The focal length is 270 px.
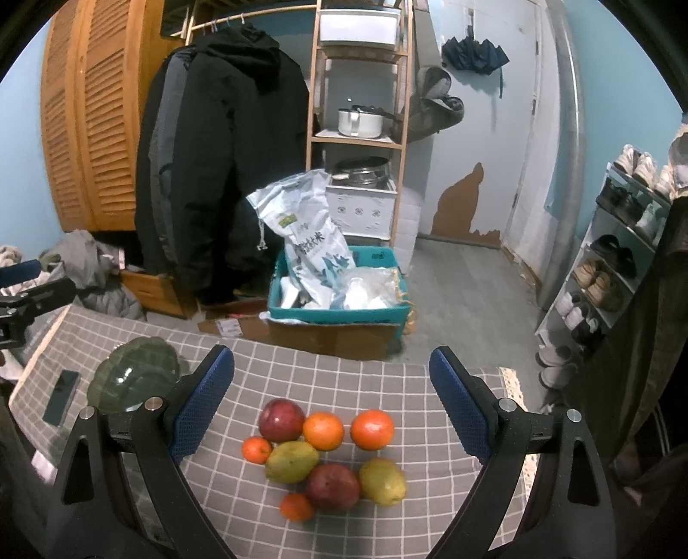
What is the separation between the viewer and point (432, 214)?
1.614 metres

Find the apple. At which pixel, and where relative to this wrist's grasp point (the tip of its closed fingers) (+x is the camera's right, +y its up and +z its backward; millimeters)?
[281, 419], offset (-73, -162, -202)

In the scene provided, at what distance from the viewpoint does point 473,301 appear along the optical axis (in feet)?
3.938

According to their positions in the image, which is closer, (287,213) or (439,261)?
(287,213)

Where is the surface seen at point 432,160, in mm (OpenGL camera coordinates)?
(600, 709, -1403)

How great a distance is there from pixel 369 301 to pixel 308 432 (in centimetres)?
38.9

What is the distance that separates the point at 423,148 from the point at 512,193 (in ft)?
3.167

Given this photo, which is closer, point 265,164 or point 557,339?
point 265,164

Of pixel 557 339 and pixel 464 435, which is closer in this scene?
pixel 464 435

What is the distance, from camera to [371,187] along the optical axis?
86.0cm

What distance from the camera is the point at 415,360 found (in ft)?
3.027

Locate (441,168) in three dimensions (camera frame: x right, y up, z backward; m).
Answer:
(0.663, 0.666, -1.423)

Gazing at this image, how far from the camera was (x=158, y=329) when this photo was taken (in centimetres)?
49.2

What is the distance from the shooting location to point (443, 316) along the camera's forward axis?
111.5 cm

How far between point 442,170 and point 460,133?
26.8 cm

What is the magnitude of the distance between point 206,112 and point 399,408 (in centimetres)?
77.2

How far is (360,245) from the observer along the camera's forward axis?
824 millimetres

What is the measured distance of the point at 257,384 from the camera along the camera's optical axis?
1.406ft

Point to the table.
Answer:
(387, 529)
